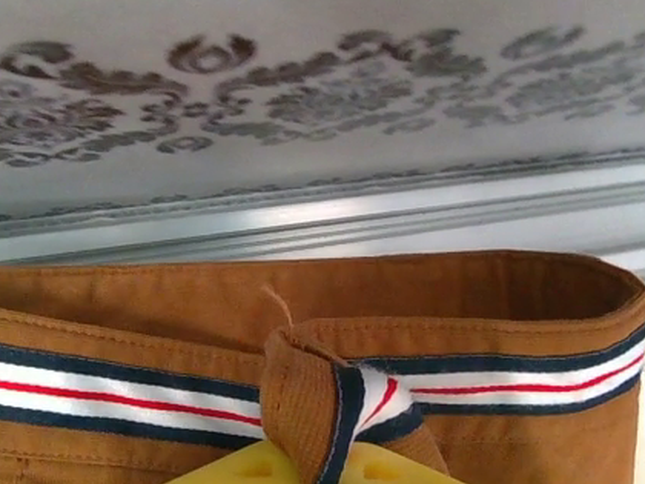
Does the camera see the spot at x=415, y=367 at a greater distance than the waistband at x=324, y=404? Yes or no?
yes
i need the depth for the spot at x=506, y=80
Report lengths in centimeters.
13.2 cm
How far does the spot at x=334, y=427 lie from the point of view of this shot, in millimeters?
79 mm
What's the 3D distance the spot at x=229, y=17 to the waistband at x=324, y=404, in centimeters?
5.3 cm
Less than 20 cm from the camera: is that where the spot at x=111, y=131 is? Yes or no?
yes
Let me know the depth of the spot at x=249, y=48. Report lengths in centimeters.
9.1 cm
